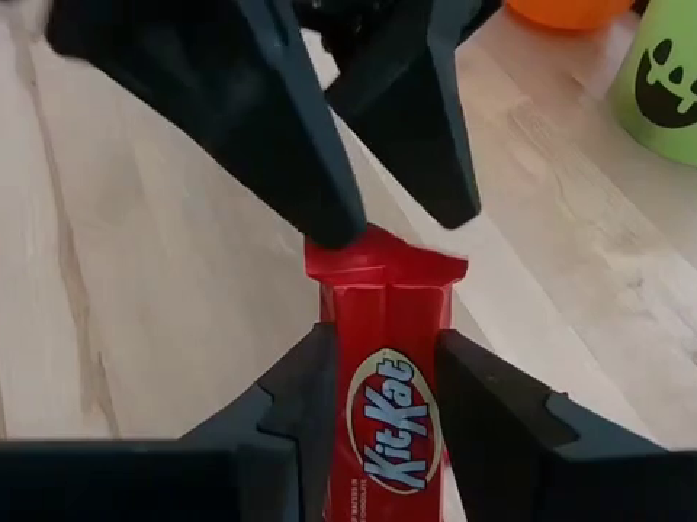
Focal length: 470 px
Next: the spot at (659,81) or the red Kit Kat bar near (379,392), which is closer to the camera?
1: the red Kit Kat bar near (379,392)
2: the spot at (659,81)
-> 1
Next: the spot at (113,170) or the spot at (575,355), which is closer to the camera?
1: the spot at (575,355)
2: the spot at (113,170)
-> 1
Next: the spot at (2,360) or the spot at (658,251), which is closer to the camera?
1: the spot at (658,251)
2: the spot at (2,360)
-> 2
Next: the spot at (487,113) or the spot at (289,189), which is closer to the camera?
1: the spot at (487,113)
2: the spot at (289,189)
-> 2
